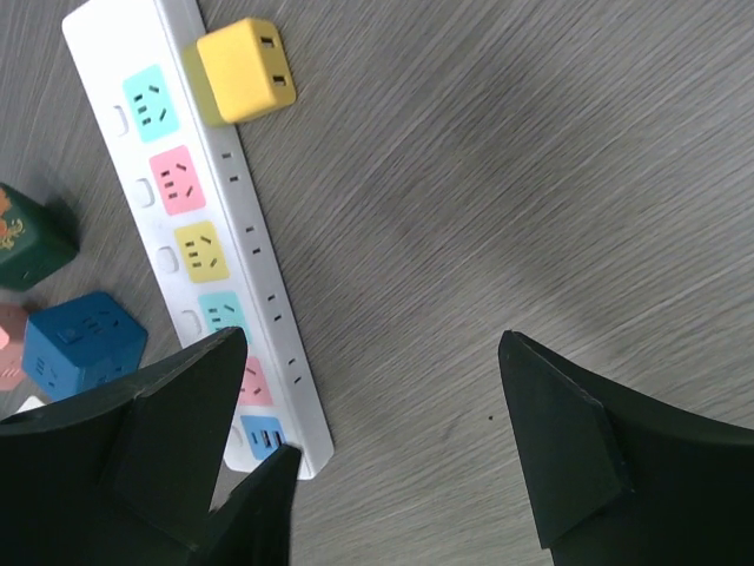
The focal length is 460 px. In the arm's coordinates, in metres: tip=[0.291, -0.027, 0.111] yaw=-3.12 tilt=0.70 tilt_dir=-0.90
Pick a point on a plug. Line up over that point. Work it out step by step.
Plug: pixel (244, 68)
Going straight down, the gripper lands at: (461, 262)
Offset right in the image ≈ -0.104 m
Offset up in the image ≈ 0.090 m
Image right, in the arm's axes = (cos(yaw), sin(yaw)) = (cos(-3.12), sin(-3.12)) = (-1.000, -0.022)
Image up, in the arm's axes = (-sin(yaw), cos(yaw)) = (0.022, -1.000)
Move = offset right * image right + offset up * image up = -0.104 * (-1.000, -0.022) + 0.090 * (0.022, -1.000) = (0.106, -0.088) m
Goal = tip + move = (0.291, -0.027) + (0.106, -0.088) = (0.397, -0.115) m
Distance to move = sqrt(0.106^2 + (-0.088)^2) = 0.138 m
Lined up before the move (within 0.02 m)? 0.138 >= 0.02, so no
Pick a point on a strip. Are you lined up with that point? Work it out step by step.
Strip: pixel (177, 189)
Going straight down, the gripper lands at: (461, 262)
Offset right in the image ≈ -0.155 m
Offset up in the image ≈ 0.030 m
Image right, in the arm's axes = (cos(yaw), sin(yaw)) = (cos(-3.12), sin(-3.12)) = (-1.000, -0.022)
Image up, in the arm's axes = (-sin(yaw), cos(yaw)) = (0.022, -1.000)
Move = offset right * image right + offset up * image up = -0.155 * (-1.000, -0.022) + 0.030 * (0.022, -1.000) = (0.156, -0.027) m
Goal = tip + move = (0.291, -0.027) + (0.156, -0.027) = (0.447, -0.054) m
Distance to move = sqrt(0.156^2 + (-0.027)^2) = 0.158 m
Lined up (within 0.02 m)? 0.158 >= 0.02, so no
